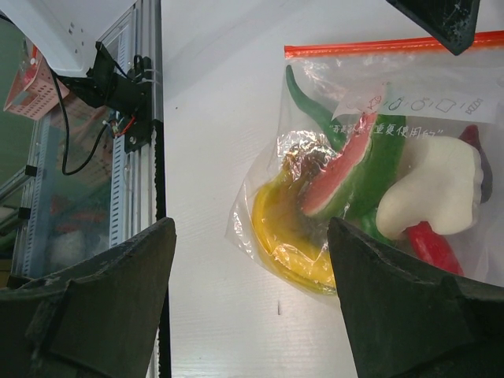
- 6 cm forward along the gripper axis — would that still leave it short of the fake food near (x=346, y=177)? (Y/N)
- Y.
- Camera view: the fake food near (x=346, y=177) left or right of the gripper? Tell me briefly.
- With the gripper as reference, the fake food near (x=346, y=177) sits to the right.
